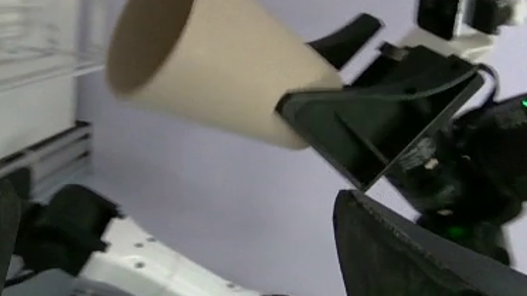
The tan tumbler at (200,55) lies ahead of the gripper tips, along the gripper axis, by 11cm.
